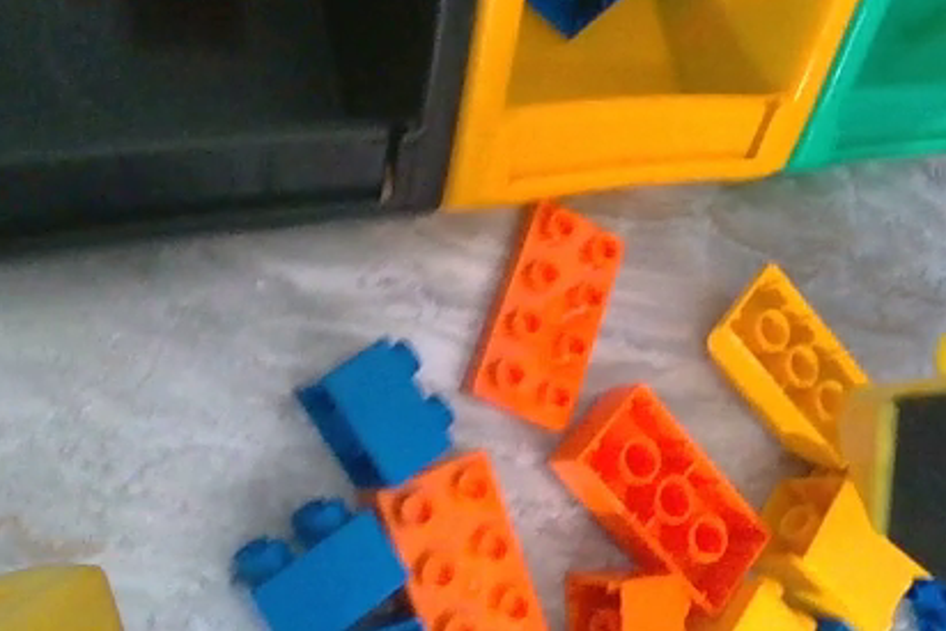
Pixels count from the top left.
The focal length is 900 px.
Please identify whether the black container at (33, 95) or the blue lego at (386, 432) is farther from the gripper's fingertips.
The black container
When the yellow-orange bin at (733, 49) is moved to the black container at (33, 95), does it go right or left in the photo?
Left
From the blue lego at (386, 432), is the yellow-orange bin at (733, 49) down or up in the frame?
Up
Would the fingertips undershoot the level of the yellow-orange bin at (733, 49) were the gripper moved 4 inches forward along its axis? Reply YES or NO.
YES
